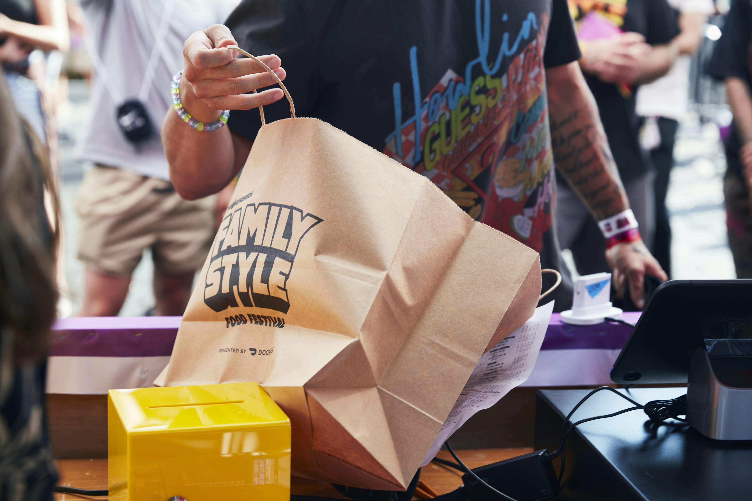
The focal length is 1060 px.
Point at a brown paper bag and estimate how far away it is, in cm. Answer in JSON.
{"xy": [351, 301], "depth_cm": 114.9}
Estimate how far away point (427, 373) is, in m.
1.182
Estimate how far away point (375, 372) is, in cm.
115.4
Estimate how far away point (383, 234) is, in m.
1.179
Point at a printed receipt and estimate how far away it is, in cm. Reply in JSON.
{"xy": [496, 375], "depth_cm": 129.7}
